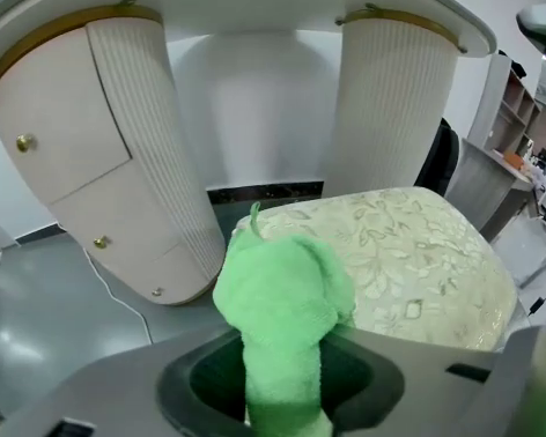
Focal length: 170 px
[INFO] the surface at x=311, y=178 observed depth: 0.85 meters
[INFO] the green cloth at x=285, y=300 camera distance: 0.08 meters
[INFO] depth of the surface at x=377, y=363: 0.05 meters
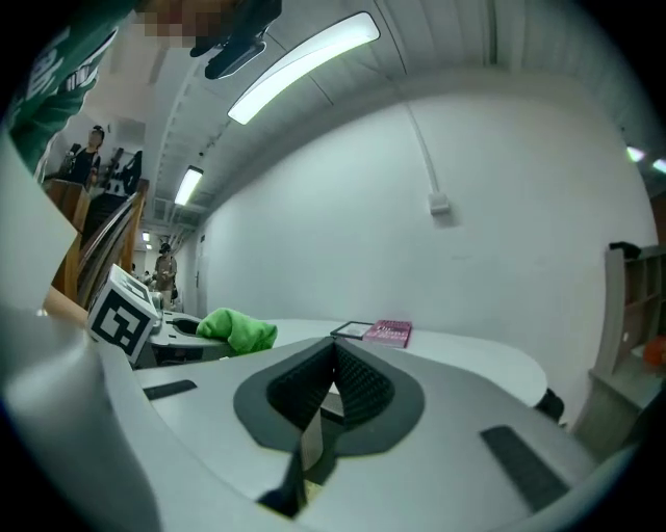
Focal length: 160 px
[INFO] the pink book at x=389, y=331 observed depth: 0.56 meters
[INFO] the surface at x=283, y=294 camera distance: 1.05 meters
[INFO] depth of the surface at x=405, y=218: 0.68 meters
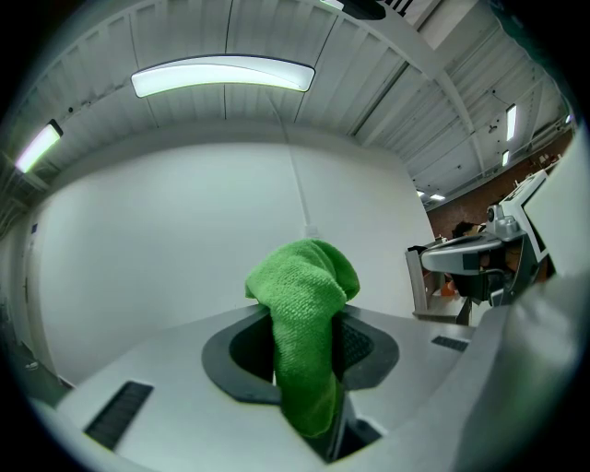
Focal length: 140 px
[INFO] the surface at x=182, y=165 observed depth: 0.73 meters
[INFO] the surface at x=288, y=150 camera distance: 1.04 meters
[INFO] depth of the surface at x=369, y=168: 1.31 meters
